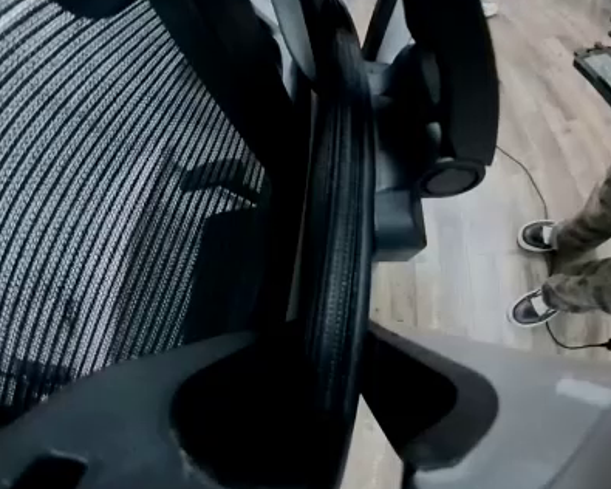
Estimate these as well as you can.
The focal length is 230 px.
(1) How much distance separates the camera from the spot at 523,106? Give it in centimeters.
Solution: 66.5
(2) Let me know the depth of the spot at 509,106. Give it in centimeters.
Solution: 70.3
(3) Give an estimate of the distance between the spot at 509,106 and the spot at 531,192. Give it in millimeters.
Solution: 452
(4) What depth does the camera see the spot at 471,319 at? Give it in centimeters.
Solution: 67.0
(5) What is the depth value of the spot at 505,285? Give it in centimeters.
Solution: 62.8
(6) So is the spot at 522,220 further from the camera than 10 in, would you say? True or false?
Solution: True.
